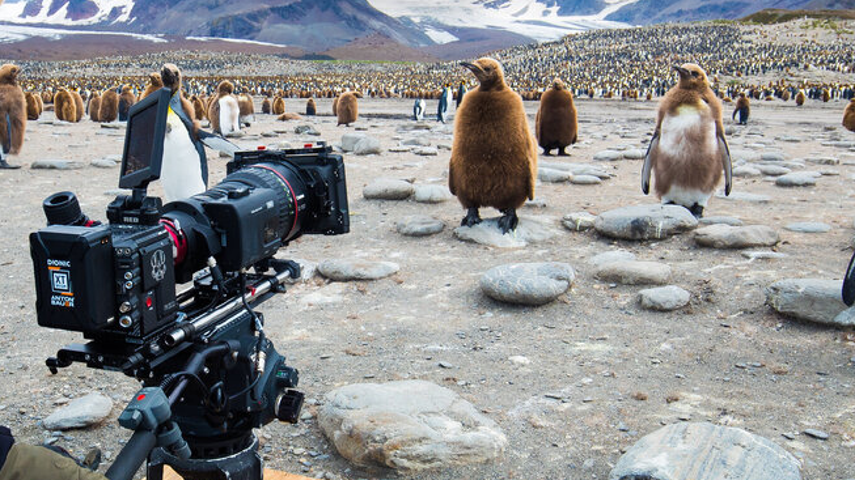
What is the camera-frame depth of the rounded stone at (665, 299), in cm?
444.5
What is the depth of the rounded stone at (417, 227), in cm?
654.7
